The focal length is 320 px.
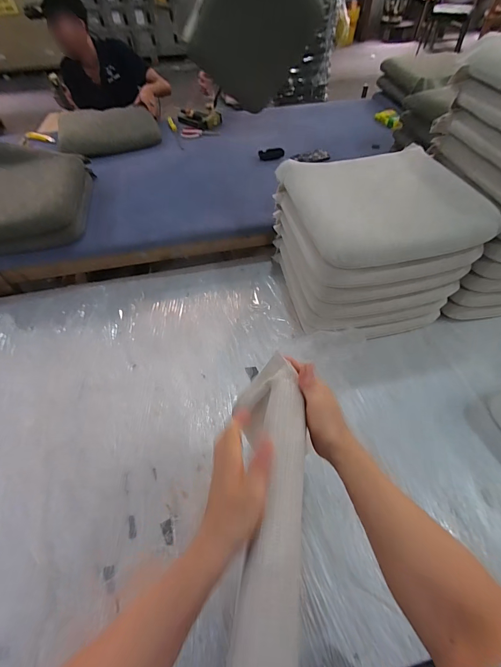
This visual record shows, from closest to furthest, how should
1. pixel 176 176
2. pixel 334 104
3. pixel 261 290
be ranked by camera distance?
1. pixel 261 290
2. pixel 176 176
3. pixel 334 104

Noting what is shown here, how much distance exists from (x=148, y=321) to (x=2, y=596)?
750 mm

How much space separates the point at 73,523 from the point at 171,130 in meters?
1.658

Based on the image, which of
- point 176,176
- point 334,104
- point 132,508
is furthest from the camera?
point 334,104

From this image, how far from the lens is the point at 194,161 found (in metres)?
1.401

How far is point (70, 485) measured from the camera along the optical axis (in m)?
0.767

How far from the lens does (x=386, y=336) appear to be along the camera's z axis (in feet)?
3.300

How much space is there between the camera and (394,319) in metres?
0.948

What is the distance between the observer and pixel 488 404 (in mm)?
837

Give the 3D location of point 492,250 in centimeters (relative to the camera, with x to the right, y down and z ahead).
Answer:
(61.0, -20.8, 81.5)

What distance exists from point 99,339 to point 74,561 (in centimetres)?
60.6

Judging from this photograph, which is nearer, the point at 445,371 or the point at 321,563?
the point at 321,563

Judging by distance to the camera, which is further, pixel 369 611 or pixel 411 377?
pixel 411 377

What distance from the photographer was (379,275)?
2.602ft

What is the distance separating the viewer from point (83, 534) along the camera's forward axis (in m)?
0.703

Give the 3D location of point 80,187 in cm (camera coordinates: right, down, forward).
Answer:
(-62.5, -53.5, 121.5)

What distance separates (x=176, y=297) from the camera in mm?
1138

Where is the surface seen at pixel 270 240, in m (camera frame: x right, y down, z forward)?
(0.074, -0.340, 1.203)

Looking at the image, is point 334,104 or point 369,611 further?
point 334,104

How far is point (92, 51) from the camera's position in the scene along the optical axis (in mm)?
1780

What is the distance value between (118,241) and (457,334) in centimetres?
120.6

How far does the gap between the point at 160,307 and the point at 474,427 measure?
1.024 metres

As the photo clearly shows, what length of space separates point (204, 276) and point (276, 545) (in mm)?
1002
